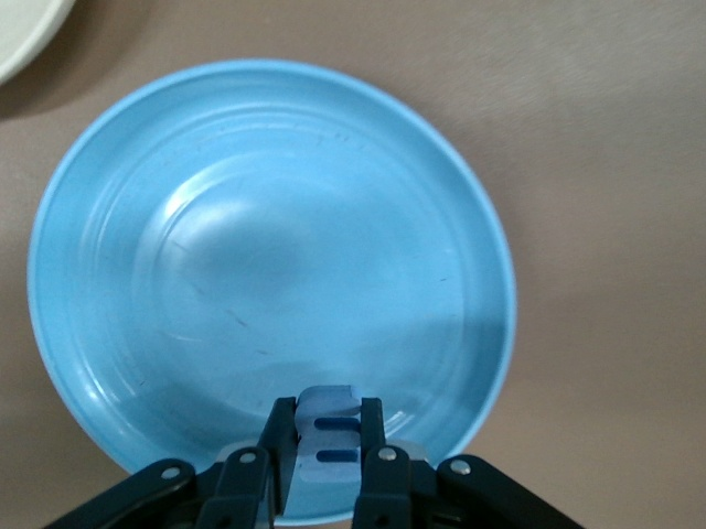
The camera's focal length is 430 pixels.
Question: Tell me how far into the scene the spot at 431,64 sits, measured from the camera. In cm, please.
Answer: Roughly 17.1 cm.

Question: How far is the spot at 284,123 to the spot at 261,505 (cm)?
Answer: Roughly 13.4 cm in a straight line.

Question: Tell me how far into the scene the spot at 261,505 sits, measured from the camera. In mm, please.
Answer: Somewhere near 95 mm.

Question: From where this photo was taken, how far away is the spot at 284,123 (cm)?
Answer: Roughly 17.1 cm.

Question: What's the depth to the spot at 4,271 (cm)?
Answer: The depth is 20.2 cm.

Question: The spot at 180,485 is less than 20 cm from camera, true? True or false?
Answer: true

